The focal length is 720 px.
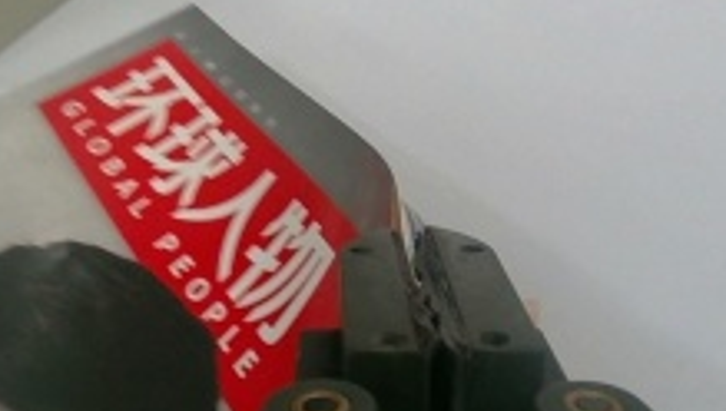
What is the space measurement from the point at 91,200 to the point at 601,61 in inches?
7.72

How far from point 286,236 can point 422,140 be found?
82mm

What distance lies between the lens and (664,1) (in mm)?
306

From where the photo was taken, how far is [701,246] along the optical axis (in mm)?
233

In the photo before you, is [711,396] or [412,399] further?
[711,396]

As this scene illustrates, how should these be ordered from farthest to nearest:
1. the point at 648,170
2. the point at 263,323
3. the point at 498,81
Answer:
the point at 498,81, the point at 648,170, the point at 263,323

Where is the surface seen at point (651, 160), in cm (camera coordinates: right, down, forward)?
(10.1, -1.5, 25.5)

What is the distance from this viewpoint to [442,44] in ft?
0.966

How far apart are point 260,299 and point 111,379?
42 mm

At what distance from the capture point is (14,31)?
11.94 inches

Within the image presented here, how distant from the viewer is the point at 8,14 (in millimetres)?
298

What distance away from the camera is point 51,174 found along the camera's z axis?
214 mm

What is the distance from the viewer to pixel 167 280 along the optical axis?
19.3 cm

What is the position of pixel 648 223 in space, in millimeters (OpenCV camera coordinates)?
(94, 6, 239)

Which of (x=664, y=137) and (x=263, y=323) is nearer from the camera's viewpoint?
(x=263, y=323)

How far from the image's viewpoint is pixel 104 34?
305 millimetres

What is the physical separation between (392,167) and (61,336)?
0.125 metres

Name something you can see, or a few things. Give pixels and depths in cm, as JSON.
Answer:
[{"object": "red title block", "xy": [210, 213], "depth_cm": 20.5}]
